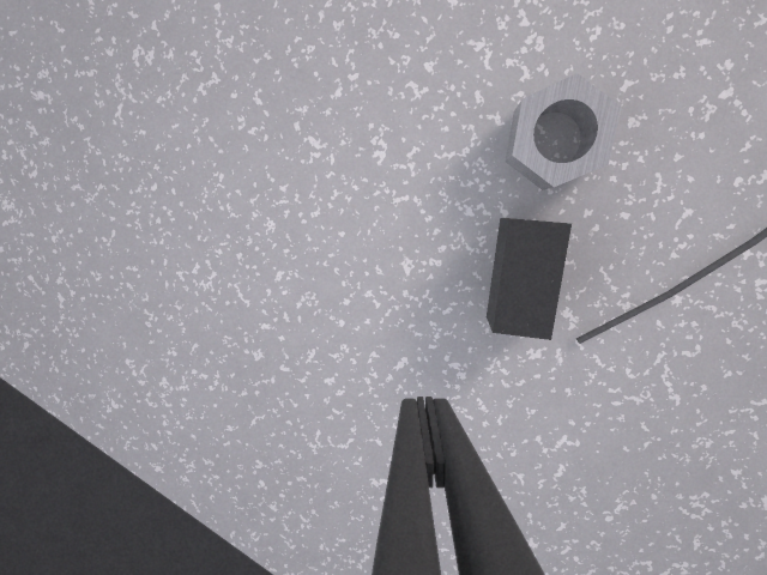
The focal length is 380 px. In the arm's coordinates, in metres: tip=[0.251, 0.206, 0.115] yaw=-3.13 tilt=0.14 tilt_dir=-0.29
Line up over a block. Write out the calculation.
Block: pixel (527, 277)
Where the gripper would land: (432, 334)
Offset right in the picture: about 0.041 m
Offset up in the picture: about 0.036 m
Picture right, in the arm's axes = (cos(yaw), sin(yaw)) = (cos(-3.13), sin(-3.13)) = (-1.000, -0.012)
Picture up, in the arm's axes = (-sin(yaw), cos(yaw)) = (0.012, -1.000)
Move = offset right * picture right + offset up * picture up = 0.041 * (-1.000, -0.012) + 0.036 * (0.012, -1.000) = (-0.041, -0.036) m
New position = tip + move = (0.251, 0.206) + (-0.041, -0.036) = (0.210, 0.170) m
Distance to move = sqrt((-0.041)^2 + (-0.036)^2) = 0.055 m
Lined up already (within 0.02 m)? 0.055 >= 0.02, so no
